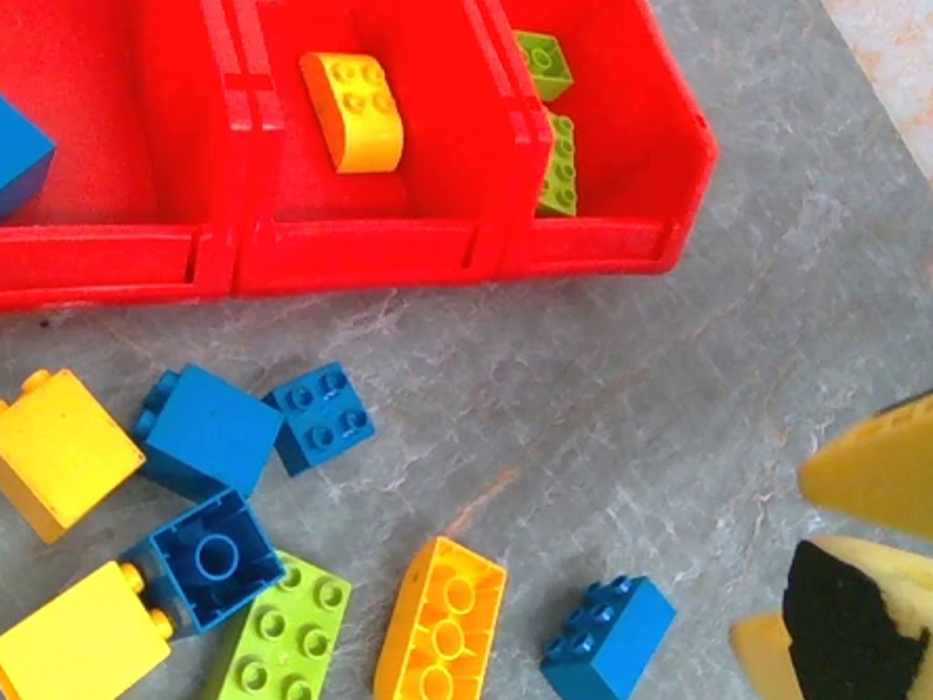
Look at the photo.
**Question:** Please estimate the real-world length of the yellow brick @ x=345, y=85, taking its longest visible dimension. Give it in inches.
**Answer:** 2.3 inches

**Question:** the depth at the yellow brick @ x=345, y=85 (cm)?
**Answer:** 38.0 centimetres

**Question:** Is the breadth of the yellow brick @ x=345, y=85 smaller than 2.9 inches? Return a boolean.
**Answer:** True

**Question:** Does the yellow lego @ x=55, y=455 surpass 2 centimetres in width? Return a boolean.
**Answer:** True

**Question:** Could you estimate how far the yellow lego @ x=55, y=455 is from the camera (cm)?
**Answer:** 24.5 centimetres

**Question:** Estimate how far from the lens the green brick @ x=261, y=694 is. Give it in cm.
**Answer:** 25.4 centimetres

